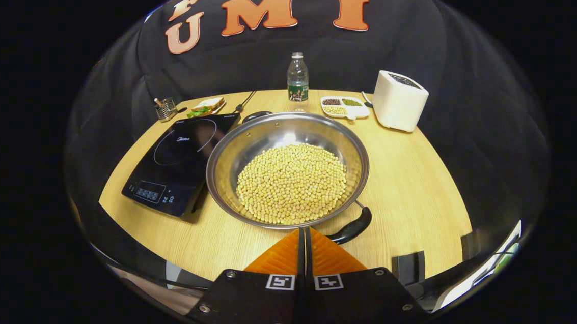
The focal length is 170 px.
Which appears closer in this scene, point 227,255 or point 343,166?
point 227,255

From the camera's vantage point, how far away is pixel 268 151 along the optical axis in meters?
0.34

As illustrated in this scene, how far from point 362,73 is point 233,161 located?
0.73 metres

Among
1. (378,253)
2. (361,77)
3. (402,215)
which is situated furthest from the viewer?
(361,77)

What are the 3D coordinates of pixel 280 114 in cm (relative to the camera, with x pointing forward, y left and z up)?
(33.3, 1.7, 11.5)

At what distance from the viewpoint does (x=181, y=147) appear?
0.32m

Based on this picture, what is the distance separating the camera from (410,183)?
0.857 ft

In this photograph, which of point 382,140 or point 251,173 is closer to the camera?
point 251,173

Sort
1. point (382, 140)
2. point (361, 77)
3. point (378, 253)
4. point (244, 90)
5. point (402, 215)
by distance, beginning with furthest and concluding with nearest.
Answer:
point (244, 90) → point (361, 77) → point (382, 140) → point (402, 215) → point (378, 253)

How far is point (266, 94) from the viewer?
26.09 inches

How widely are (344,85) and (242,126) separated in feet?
2.04

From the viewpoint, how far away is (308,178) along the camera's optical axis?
28.0cm

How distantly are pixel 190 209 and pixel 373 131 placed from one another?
47.5 centimetres

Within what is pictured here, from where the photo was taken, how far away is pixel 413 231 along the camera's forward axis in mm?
188

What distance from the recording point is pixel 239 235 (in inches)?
8.69

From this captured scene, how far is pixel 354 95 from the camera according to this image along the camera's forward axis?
0.61 m

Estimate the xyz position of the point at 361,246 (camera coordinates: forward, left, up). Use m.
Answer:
(0.191, -0.103, -0.142)

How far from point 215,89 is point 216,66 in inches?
5.67

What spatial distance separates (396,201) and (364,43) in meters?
0.74

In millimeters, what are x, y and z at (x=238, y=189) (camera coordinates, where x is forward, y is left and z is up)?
(272, 88, -54)

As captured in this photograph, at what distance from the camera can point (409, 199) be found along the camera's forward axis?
0.24 metres

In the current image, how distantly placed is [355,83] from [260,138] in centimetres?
62.3

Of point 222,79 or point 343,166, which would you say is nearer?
point 343,166
